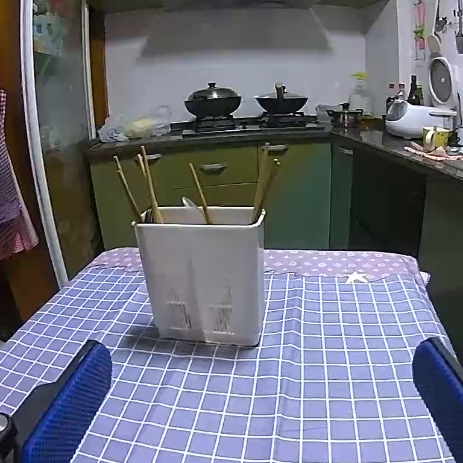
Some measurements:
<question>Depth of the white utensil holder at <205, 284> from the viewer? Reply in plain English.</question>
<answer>The depth of the white utensil holder at <205, 284> is 414 mm.</answer>
